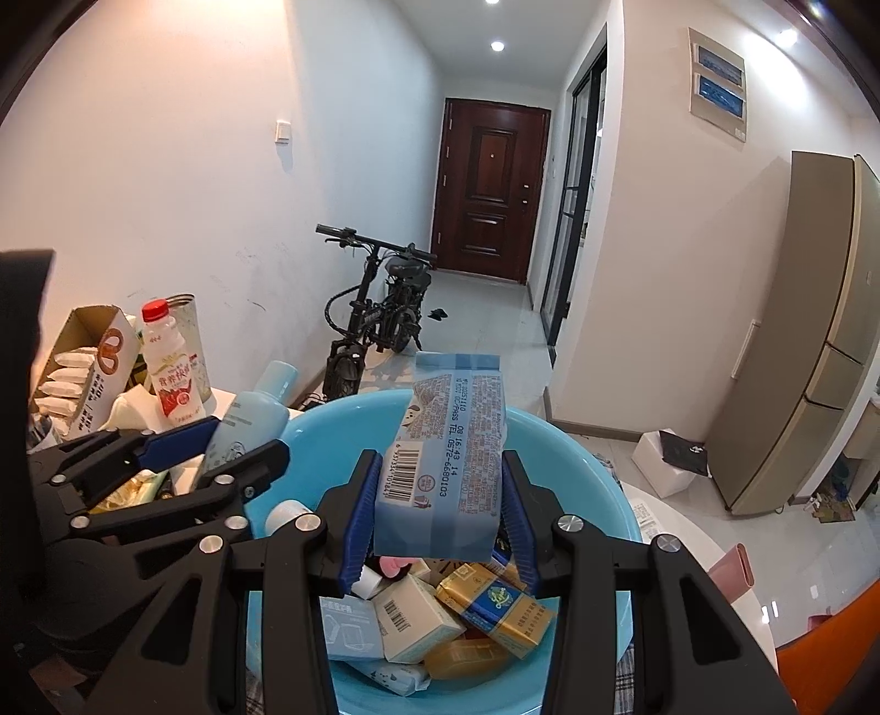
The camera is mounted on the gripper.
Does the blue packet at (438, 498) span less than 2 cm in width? nope
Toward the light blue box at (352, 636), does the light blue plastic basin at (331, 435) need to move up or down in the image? down
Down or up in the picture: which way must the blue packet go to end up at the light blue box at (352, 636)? down
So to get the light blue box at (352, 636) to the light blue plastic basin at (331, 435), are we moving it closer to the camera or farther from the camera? farther
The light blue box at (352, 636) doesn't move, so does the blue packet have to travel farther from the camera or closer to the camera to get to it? farther
